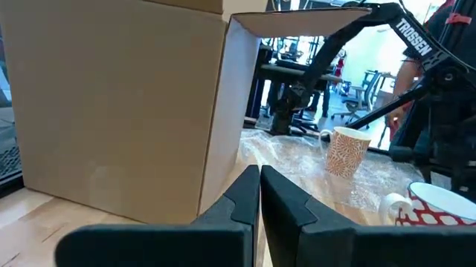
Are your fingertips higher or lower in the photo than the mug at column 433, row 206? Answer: higher
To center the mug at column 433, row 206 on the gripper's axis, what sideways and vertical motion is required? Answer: right: 9.9 in, down: 5.7 in
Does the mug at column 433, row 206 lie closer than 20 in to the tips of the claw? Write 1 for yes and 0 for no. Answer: 1
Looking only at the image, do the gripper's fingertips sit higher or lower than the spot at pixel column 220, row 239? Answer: higher
